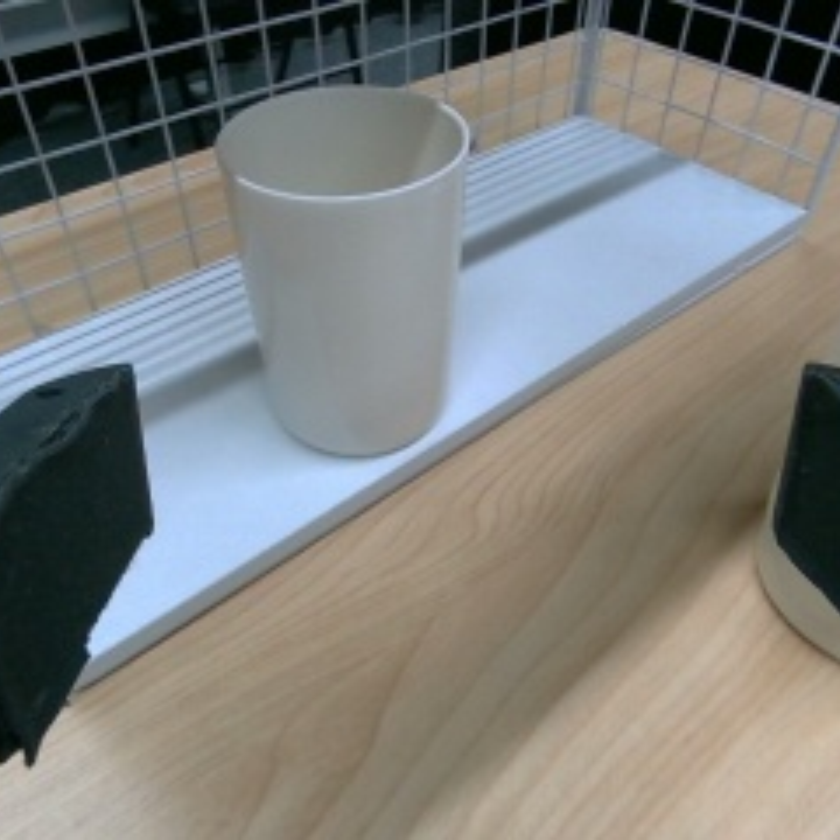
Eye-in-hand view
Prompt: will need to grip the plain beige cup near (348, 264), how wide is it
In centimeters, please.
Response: 6.7 cm

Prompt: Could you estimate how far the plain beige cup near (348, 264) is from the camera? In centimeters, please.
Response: 20.7 cm

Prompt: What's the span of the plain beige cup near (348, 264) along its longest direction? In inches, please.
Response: 4.6 in

